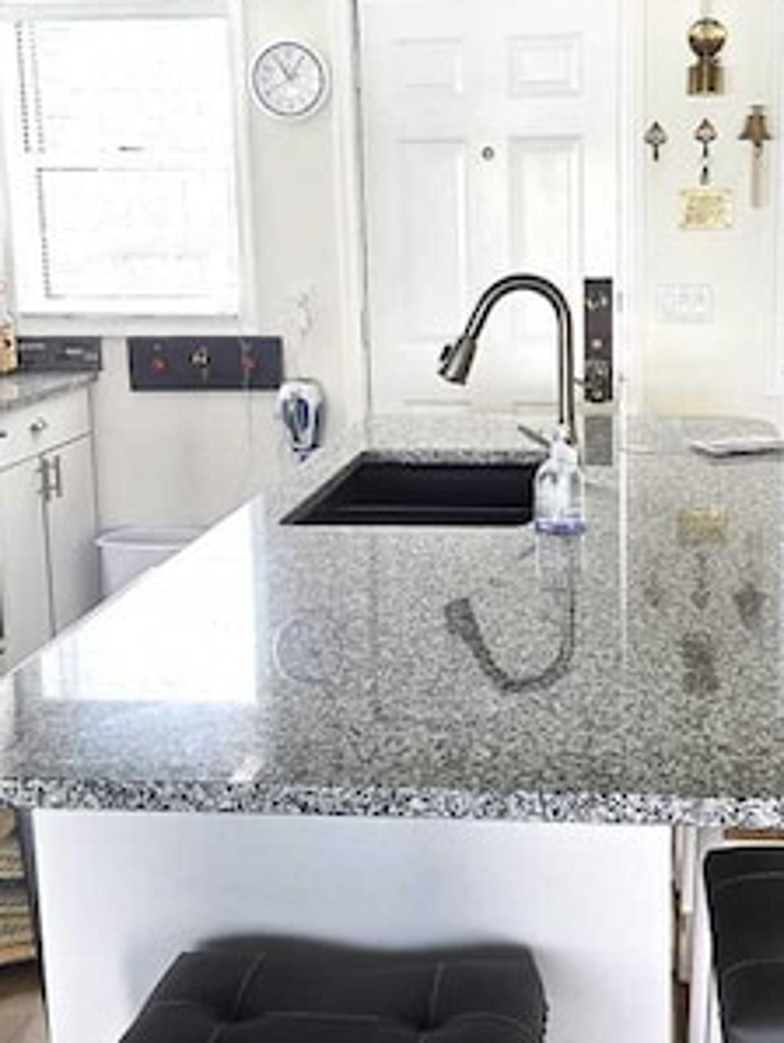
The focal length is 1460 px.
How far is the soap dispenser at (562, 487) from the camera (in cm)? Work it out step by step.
Edge pixels: (561, 426), (560, 535)
Real size: about 16.8 cm
Size in the image = sqrt((561 - 560)^2 + (535 - 426)^2) = 109 px
Depth = focal length * real size / size in the image = 1460 * 16.8 / 109 = 225.0 cm
